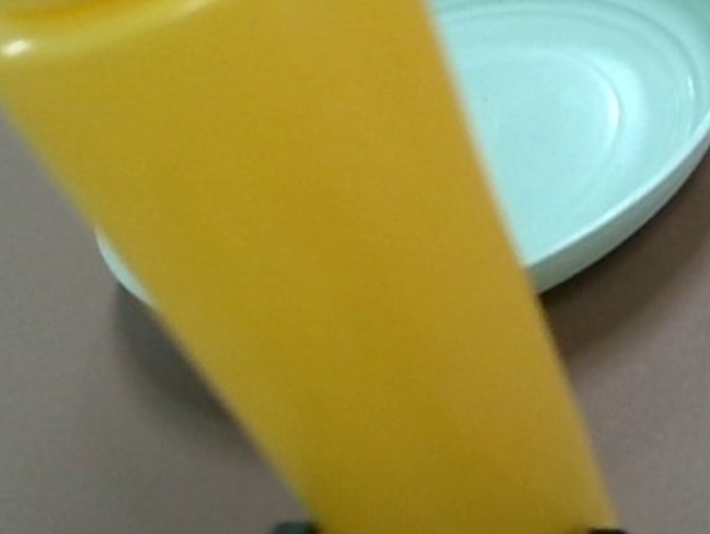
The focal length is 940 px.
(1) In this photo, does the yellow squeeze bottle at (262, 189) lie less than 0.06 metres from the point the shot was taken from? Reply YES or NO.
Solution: NO
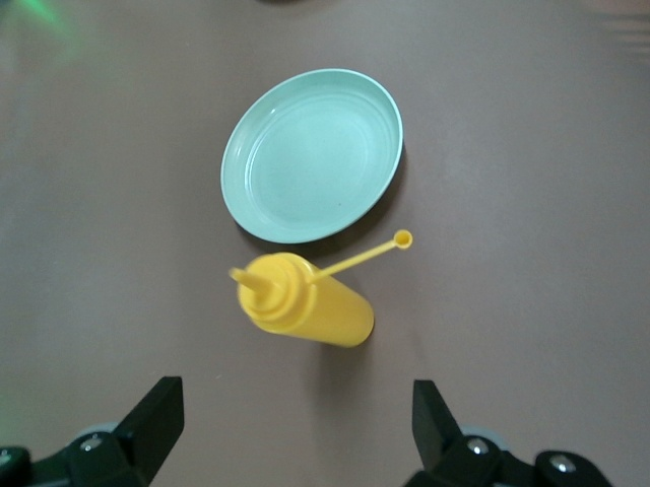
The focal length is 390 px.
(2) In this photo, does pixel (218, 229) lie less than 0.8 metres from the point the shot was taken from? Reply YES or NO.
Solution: YES
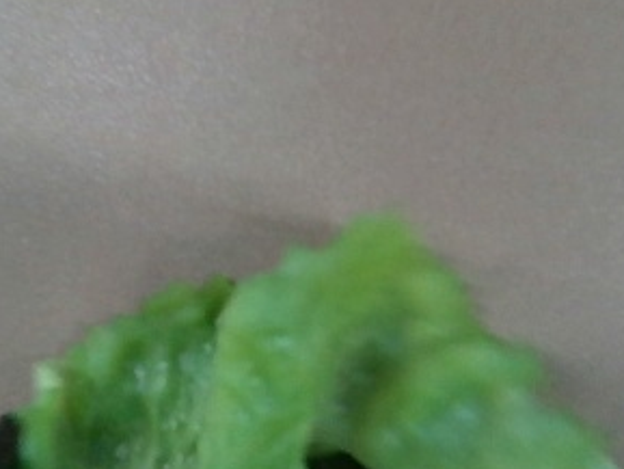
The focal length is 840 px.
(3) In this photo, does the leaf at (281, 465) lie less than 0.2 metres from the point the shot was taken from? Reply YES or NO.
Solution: YES
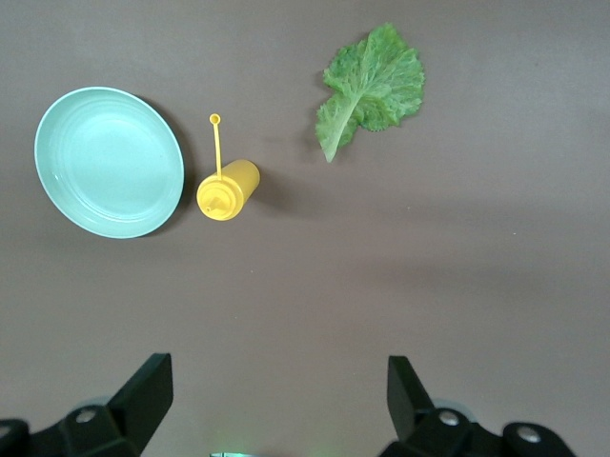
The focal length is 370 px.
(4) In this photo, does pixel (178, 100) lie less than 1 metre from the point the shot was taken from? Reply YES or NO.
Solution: YES
